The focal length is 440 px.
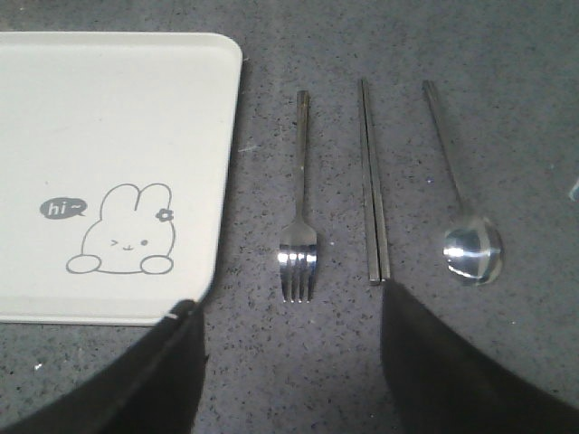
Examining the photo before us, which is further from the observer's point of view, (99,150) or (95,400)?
(99,150)

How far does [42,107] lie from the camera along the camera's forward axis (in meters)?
0.367

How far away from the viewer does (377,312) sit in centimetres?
26.5

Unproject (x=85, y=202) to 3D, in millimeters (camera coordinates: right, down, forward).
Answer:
(-140, -3, 313)

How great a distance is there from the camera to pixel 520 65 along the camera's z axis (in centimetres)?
38.6

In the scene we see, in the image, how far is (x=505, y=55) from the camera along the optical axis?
1.290 ft

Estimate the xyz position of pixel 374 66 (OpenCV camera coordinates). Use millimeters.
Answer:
(77, -122, 390)

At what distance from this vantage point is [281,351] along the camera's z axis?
254mm

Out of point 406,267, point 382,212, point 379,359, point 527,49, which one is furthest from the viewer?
point 527,49

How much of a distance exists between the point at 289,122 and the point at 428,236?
139mm

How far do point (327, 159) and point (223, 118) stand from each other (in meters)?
0.091

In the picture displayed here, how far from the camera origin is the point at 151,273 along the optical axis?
28.1 centimetres

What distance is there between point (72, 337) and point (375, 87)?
0.950 feet

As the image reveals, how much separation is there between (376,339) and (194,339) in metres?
0.176

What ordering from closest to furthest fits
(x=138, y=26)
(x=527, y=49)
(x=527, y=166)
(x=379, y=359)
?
1. (x=379, y=359)
2. (x=527, y=166)
3. (x=527, y=49)
4. (x=138, y=26)

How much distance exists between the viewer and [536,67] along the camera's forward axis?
0.384 meters

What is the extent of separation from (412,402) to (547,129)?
1.044 feet

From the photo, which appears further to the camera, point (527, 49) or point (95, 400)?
point (527, 49)

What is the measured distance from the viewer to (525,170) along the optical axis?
322 millimetres

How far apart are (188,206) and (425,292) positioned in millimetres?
165

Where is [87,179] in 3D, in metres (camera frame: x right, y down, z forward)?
(-0.144, -0.020, 0.325)

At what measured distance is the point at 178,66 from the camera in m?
0.391

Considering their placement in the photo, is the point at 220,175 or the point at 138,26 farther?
the point at 138,26
